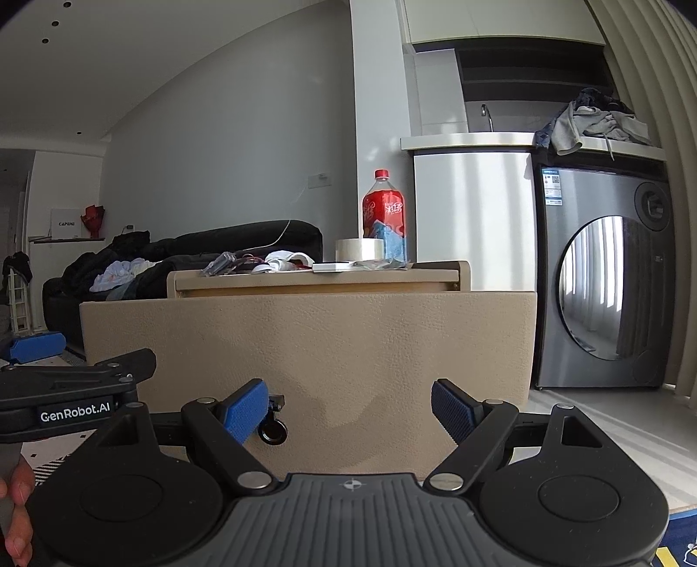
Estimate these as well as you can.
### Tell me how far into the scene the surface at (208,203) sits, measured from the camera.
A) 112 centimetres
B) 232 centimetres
B)

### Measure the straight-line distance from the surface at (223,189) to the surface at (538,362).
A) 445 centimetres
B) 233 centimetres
B)

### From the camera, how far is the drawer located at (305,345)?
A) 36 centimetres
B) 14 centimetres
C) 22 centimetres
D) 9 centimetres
C)

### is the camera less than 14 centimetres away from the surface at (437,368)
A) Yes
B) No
B)

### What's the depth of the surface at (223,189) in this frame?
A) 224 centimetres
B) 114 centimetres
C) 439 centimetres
A)

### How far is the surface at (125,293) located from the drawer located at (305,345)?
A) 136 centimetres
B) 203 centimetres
A)

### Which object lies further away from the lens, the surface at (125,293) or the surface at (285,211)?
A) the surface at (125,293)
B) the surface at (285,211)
B)

